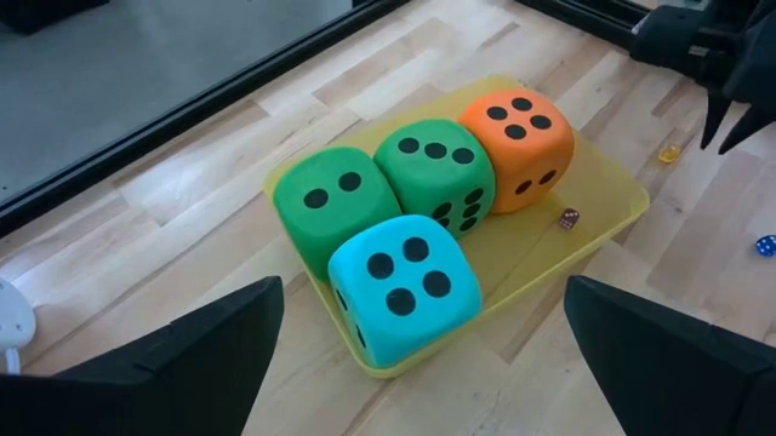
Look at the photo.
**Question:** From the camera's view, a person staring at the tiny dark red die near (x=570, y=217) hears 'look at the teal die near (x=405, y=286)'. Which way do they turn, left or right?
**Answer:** left

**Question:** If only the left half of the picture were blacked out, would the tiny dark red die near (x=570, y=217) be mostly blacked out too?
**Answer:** no

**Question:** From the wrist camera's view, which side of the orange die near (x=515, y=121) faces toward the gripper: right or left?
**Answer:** left

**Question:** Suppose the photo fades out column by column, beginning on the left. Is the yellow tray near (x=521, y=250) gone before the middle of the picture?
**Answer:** no

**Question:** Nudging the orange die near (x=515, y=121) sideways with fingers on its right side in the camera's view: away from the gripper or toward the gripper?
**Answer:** toward the gripper

